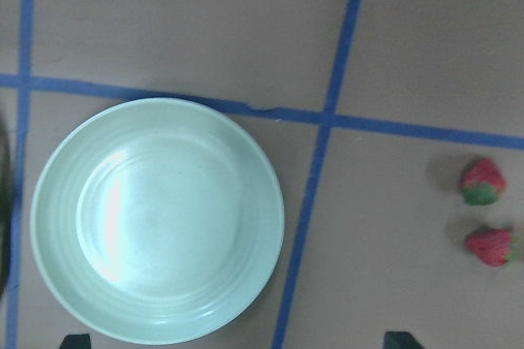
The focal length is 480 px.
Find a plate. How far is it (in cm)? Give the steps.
Position in the image: (157, 218)
Opposite edges: (68, 310), (246, 132)
Span in pixels = √((246 - 68)² + (310 - 132)²) = 252 px
True span ≈ 20.0 cm
Depth = focal length × true span / span in pixels = 480 × 20.0 / 252 = 38.1 cm
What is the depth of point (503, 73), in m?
0.371
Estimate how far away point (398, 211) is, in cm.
40.2
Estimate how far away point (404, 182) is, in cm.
39.5
